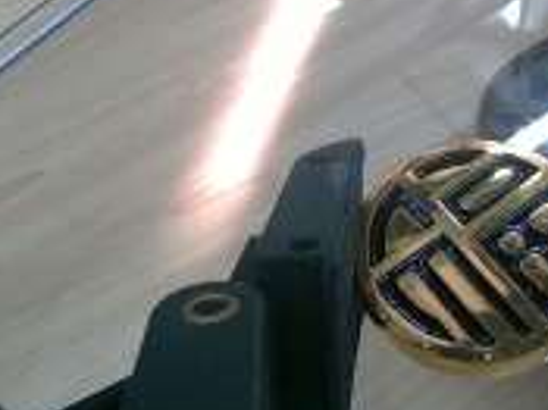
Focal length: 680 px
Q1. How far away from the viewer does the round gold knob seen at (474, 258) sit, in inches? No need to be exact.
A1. ~4 in

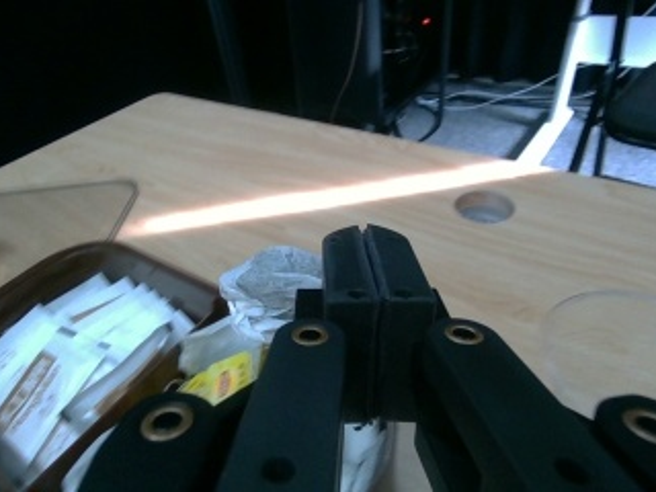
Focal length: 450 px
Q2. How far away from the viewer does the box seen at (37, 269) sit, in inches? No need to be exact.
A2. ~11 in

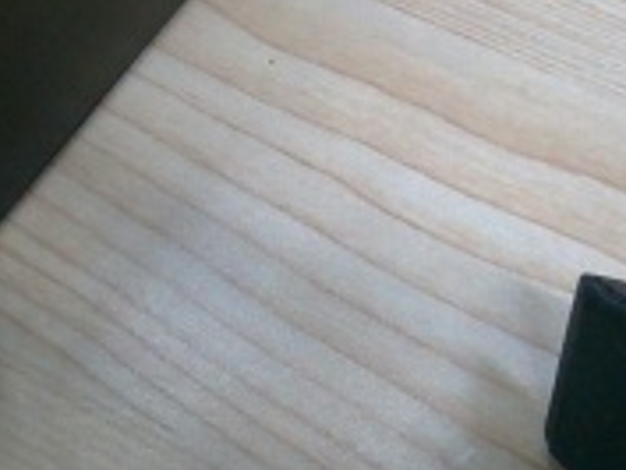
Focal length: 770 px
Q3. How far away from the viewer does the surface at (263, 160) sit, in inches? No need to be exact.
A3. ~5 in

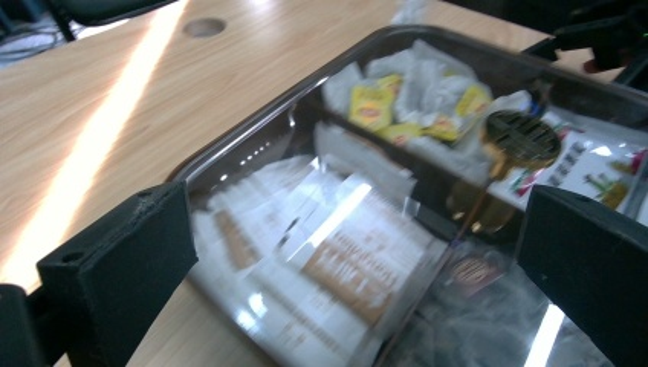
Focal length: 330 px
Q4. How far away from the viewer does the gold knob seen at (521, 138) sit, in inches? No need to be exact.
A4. ~5 in

